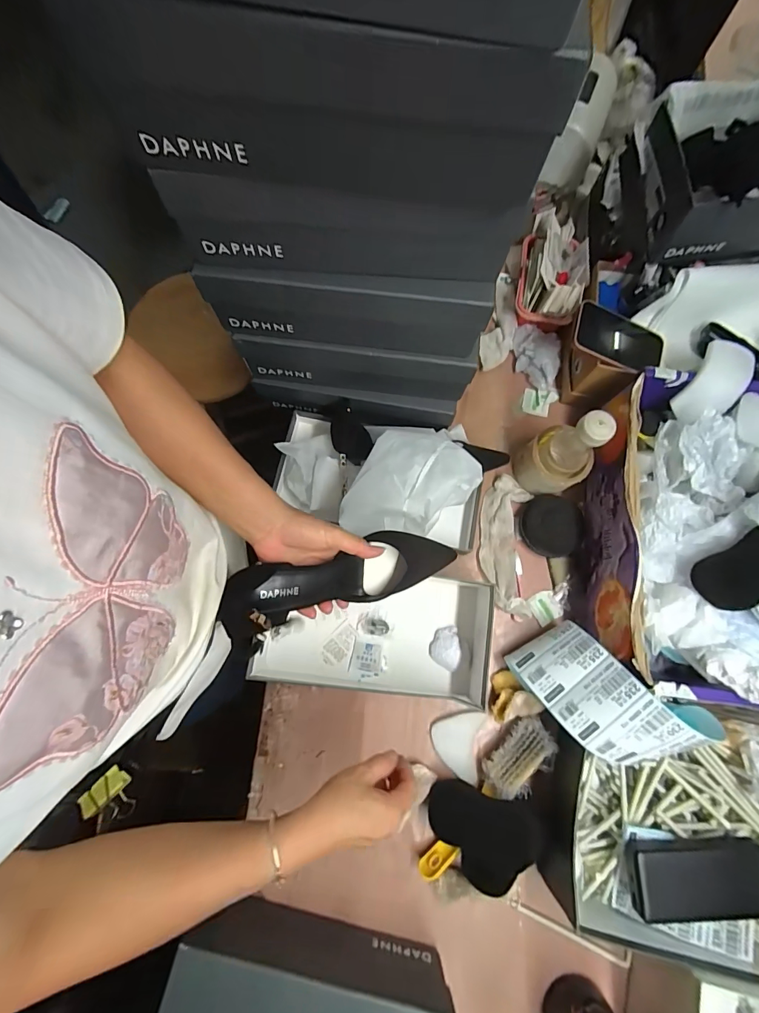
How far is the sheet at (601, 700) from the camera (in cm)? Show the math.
Opposite edges: (505, 657), (723, 739)
True size across the line of sight ≈ 28.3 cm
Size in pixels = sqrt((723 - 505)^2 + (739 - 657)^2) = 233 px
Focal length ≈ 420 px
Depth = focal length * true size / size in pixels = 420 * 28.3 / 233 = 51.0 cm
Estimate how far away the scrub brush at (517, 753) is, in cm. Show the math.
Opposite edges: (543, 725), (484, 793)
True size across the line of sight ≈ 11.8 cm
Size in pixels = sqrt((543 - 484)^2 + (793 - 725)^2) = 90 px
Depth = focal length * true size / size in pixels = 420 * 11.8 / 90 = 55.1 cm
